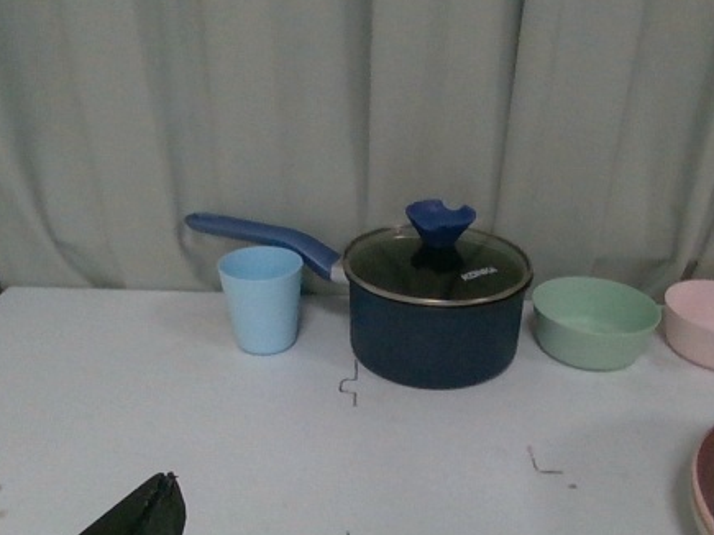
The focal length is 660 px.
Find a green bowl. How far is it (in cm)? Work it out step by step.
Location: (599, 309)
Edges: (537, 324), (657, 324)
Size in pixels = 657 - 537 = 120 px
Physical size ≈ 11.2 cm
Distance = focal length · physical size / size in pixels = 660 · 11.2 / 120 = 61.6 cm
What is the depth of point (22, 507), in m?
0.453
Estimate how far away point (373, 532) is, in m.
0.437
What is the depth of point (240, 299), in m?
0.582
